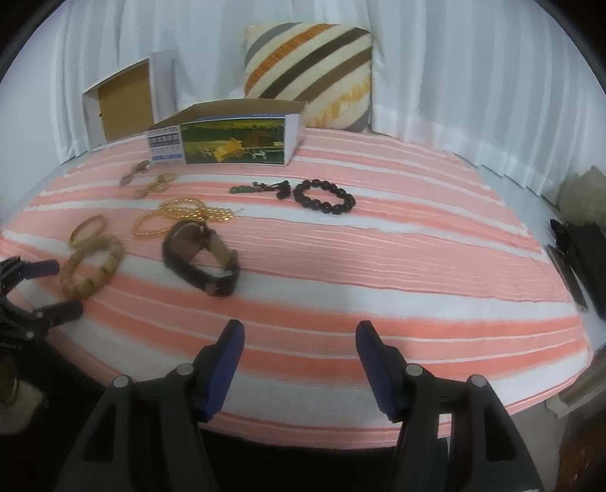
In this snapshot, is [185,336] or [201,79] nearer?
[185,336]

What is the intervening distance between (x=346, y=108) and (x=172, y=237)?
24.14 inches

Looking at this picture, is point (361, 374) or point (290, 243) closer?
point (361, 374)

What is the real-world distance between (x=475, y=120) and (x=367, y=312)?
82.1cm

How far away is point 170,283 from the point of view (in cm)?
16.7

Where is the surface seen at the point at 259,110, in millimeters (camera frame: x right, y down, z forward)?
(-92, -345, 446)

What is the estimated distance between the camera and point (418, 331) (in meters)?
0.146

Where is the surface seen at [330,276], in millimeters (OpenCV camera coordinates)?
(25, 12, 183)

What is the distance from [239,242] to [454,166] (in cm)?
60.2

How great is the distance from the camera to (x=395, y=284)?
179 millimetres

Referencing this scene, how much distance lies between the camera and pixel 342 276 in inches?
7.23

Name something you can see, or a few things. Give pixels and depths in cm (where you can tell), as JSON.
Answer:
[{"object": "watch", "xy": [201, 257], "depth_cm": 19.1}, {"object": "striped cushion", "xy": [307, 72], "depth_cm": 49.1}, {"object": "green pendant", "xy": [241, 188], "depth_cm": 28.4}, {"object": "dark bead bracelet", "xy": [324, 197]}]

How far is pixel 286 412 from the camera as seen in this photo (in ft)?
0.354

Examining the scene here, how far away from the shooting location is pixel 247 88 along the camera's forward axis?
0.549 meters

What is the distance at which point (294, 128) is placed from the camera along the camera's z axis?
32.8 cm

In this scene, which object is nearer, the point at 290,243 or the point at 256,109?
the point at 290,243

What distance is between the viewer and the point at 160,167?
1.190ft

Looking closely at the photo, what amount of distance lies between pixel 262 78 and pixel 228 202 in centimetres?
52.4
